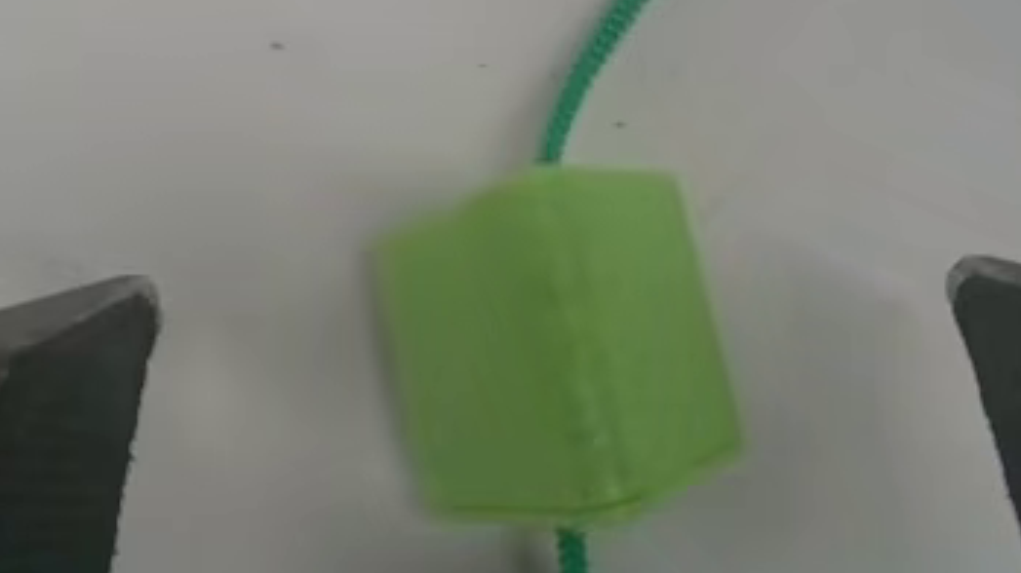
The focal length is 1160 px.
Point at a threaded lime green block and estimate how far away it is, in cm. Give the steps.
Position in the image: (554, 349)
Opposite edges: (508, 181), (595, 521)
Size in pixels = sqrt((595 - 508)^2 + (521 - 181)^2) = 351 px
Actual size: about 2.7 cm
Depth = focal length * actual size / size in pixels = 1160 * 2.7 / 351 = 8.9 cm
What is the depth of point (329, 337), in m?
0.112
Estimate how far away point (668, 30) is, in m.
0.116
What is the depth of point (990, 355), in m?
0.091
